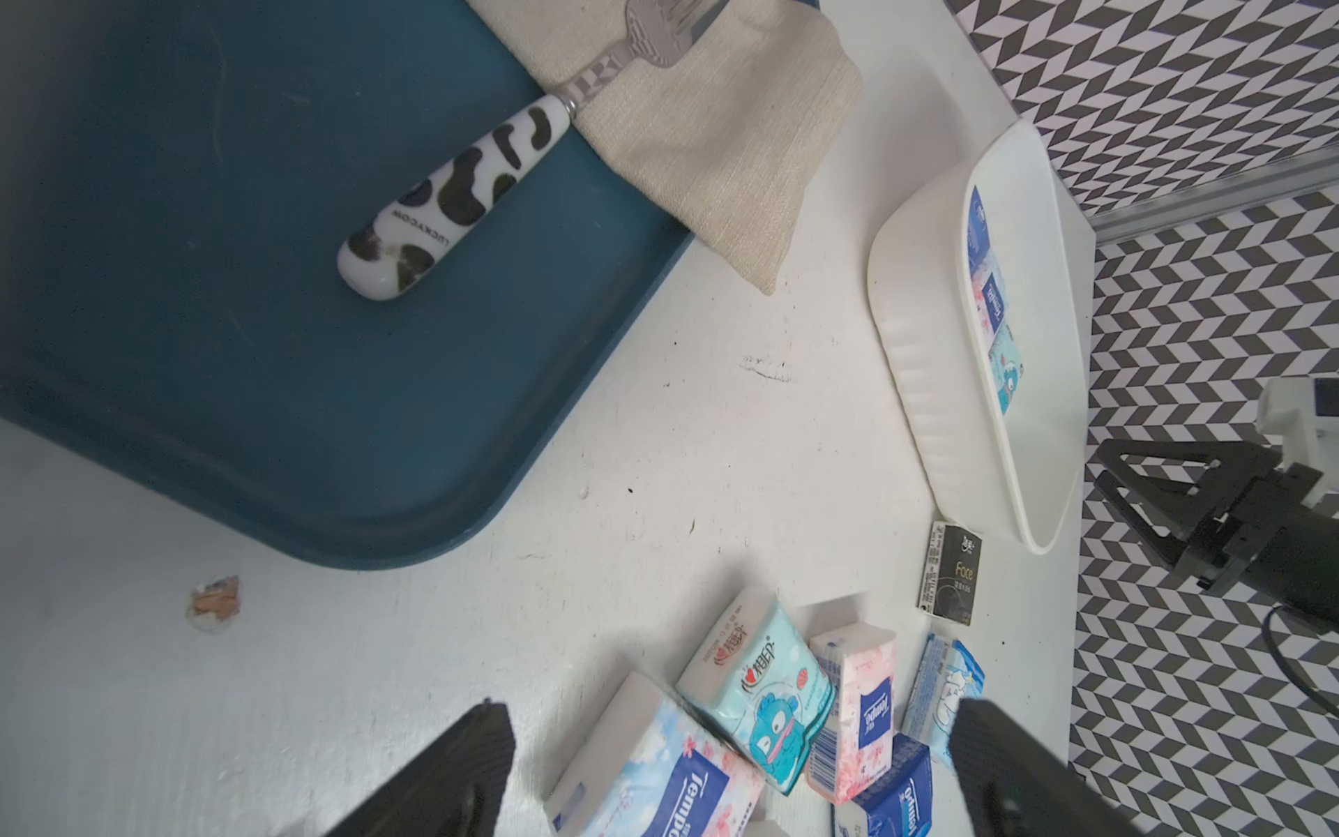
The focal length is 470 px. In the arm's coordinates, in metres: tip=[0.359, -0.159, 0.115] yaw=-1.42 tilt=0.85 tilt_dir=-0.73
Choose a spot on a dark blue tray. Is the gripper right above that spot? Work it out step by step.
Dark blue tray: pixel (351, 425)
Going straight down, the gripper lands at: (527, 599)
Gap right in the image ≈ -0.052 m
Gap up in the image ≈ 0.056 m
Image right, in the arm's axes = (cos(yaw), sin(yaw)) = (cos(-1.42), sin(-1.42)) = (0.150, -0.989)
Image up, in the arm's axes = (-sin(yaw), cos(yaw)) = (0.989, 0.150)
Move = gap right × image right + gap up × image up = -0.052 × (0.150, -0.989) + 0.056 × (0.989, 0.150) = (0.048, 0.060) m
Target = tip + move = (0.359, -0.159) + (0.048, 0.060) = (0.407, -0.099) m
Distance to move = √(0.048² + 0.060²) = 0.077 m
Lined up (within 0.02 m)? 0.077 ≥ 0.02, so no
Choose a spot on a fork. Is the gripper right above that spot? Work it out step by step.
Fork: pixel (392, 251)
Going straight down, the gripper lands at: (527, 599)
Gap right in the image ≈ -0.045 m
Gap up in the image ≈ 0.099 m
Image right, in the arm's axes = (cos(yaw), sin(yaw)) = (cos(-1.42), sin(-1.42)) = (0.150, -0.989)
Image up, in the arm's axes = (-sin(yaw), cos(yaw)) = (0.989, 0.150)
Move = gap right × image right + gap up × image up = -0.045 × (0.150, -0.989) + 0.099 × (0.989, 0.150) = (0.091, 0.059) m
Target = tip + move = (0.359, -0.159) + (0.091, 0.059) = (0.450, -0.100) m
Distance to move = √(0.091² + 0.059²) = 0.108 m
Lined up (within 0.02 m)? 0.108 ≥ 0.02, so no
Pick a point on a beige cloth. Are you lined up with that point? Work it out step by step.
Beige cloth: pixel (718, 132)
Going straight down, the gripper lands at: (527, 599)
Gap right in the image ≈ 0.062 m
Gap up in the image ≈ 0.170 m
Image right, in the arm's axes = (cos(yaw), sin(yaw)) = (cos(-1.42), sin(-1.42)) = (0.150, -0.989)
Image up, in the arm's axes = (-sin(yaw), cos(yaw)) = (0.989, 0.150)
Move = gap right × image right + gap up × image up = 0.062 × (0.150, -0.989) + 0.170 × (0.989, 0.150) = (0.177, -0.036) m
Target = tip + move = (0.359, -0.159) + (0.177, -0.036) = (0.536, -0.195) m
Distance to move = √(0.177² + (-0.036)²) = 0.181 m
Lined up (within 0.02 m)? 0.181 ≥ 0.02, so no
